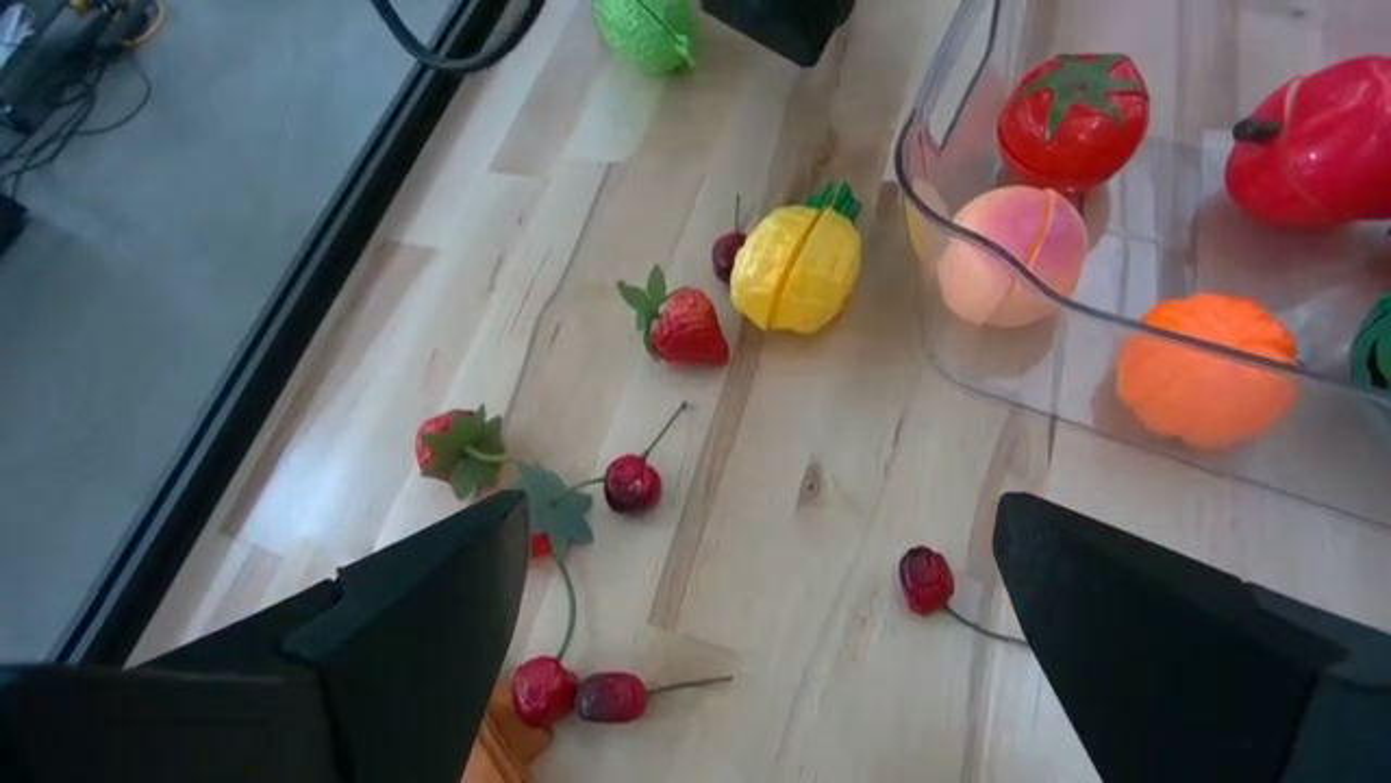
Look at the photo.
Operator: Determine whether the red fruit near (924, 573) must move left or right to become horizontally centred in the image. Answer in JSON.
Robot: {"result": "left"}
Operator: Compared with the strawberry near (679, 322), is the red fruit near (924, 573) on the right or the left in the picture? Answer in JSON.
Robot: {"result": "right"}
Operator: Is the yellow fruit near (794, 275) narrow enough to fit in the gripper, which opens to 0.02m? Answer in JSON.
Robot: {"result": false}
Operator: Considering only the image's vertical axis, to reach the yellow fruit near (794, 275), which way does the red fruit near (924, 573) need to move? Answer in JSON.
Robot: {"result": "up"}
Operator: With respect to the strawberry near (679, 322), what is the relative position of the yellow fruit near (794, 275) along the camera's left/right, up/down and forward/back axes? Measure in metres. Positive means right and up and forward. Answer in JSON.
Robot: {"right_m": 0.046, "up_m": 0.017, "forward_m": -0.018}
